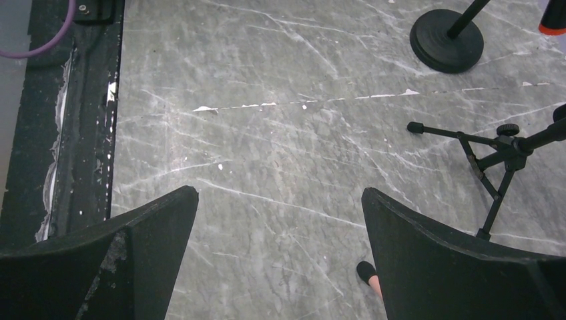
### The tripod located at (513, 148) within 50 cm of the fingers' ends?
yes

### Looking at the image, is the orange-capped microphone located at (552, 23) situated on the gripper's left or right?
right

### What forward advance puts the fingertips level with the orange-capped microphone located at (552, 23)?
10.8 in

